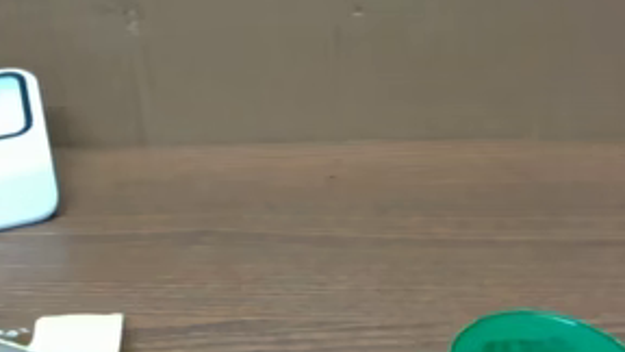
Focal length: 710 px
Query: Give the 3D distance separating the surface at (300, 131) and the surface at (257, 66).
Result: Measured in 3D, the distance from the surface at (300, 131) to the surface at (257, 66) is 0.071 metres.
Query: Give the 3D distance separating the surface at (593, 237) and the surface at (244, 285).
Result: Measured in 3D, the distance from the surface at (593, 237) to the surface at (244, 285) is 0.234 metres.
Query: Give the 3D distance separating the surface at (215, 96) and the surface at (285, 40).
Result: Measured in 3D, the distance from the surface at (215, 96) to the surface at (285, 40) is 0.081 metres.
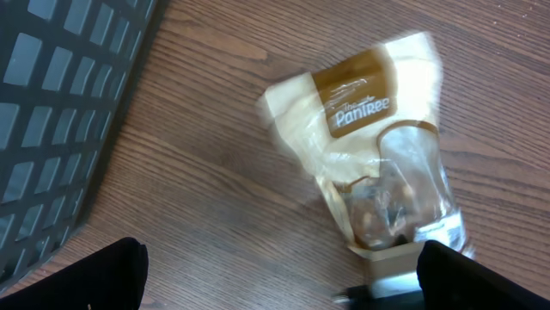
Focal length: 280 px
Query: Give the 3D distance separating the surface at (224, 169) and the surface at (149, 54).
Result: Measured in 3D, the distance from the surface at (224, 169) to the surface at (149, 54) is 0.137 metres.
Query: Give the 3D distance separating the surface at (334, 60) and the surface at (37, 144).
Result: Measured in 3D, the distance from the surface at (334, 60) to the surface at (37, 144) is 0.242 metres.
Query: Give the 3D distance separating the surface at (315, 21) and the surface at (327, 274).
Result: Measured in 3D, the distance from the surface at (315, 21) to the surface at (327, 274) is 0.252 metres.
